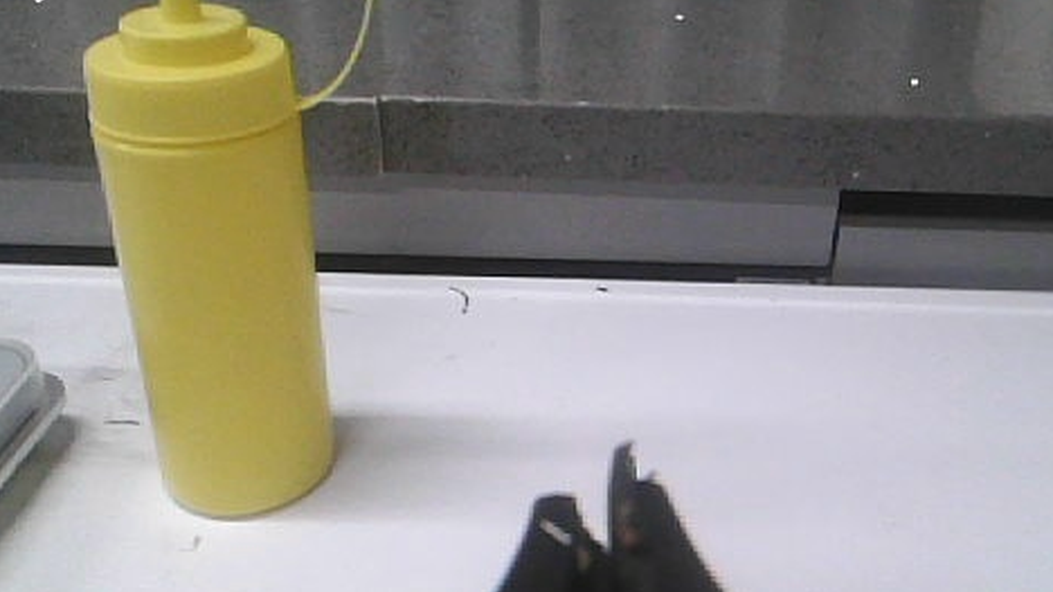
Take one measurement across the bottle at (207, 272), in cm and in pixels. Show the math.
Actual size ≈ 17.5 cm
Edge pixels: (187, 507), (231, 7)
Apparent size = √((231 - 187)² + (507 - 7)²) = 502 px
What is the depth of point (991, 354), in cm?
50.9
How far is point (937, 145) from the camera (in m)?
0.517
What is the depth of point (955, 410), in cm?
46.8
